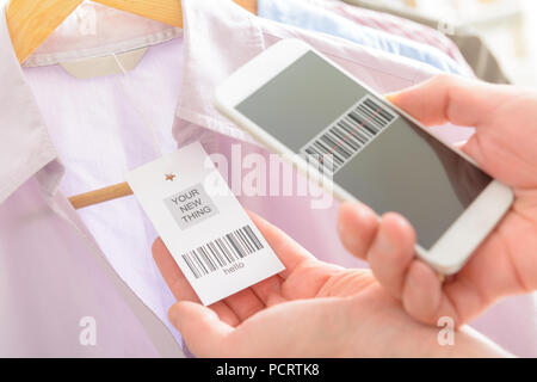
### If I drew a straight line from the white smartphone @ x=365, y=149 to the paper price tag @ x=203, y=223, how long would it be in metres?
0.097

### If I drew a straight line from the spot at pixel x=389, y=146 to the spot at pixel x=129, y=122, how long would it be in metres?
0.166

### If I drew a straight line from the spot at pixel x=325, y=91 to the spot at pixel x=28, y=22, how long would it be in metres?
0.154

